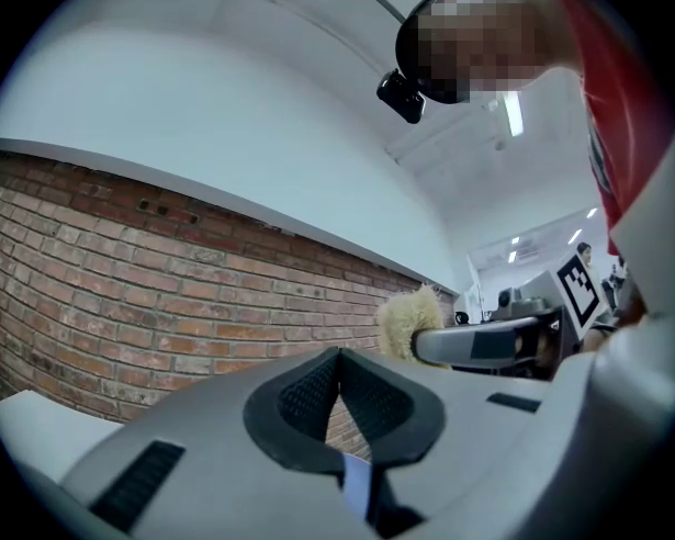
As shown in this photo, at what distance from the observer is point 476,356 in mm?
82

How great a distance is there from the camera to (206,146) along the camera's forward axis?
40.2 centimetres

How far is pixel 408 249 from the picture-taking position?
1.194 meters

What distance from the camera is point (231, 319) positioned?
0.483m

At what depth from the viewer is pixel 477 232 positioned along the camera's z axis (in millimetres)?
2308

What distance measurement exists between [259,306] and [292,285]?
159 mm

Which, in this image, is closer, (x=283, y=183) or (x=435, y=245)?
(x=283, y=183)

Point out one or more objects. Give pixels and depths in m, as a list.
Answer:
- sponge [407, 325]: 0.121 m

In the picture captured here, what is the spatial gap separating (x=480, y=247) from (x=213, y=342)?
3364mm

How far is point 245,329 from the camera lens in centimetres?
50.5

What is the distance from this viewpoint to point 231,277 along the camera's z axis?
1.700ft

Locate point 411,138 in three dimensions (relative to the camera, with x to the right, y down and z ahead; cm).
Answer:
(85.0, -150.9, 151.6)

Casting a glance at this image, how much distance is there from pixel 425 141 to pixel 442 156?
0.627 metres

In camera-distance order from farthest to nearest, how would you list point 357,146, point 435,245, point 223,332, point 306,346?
point 435,245
point 357,146
point 306,346
point 223,332

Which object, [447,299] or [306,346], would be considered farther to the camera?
[447,299]

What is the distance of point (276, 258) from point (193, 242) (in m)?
0.310

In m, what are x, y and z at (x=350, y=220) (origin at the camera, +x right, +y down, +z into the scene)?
(0.066, -0.251, 0.808)

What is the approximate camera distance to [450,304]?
212.9 centimetres
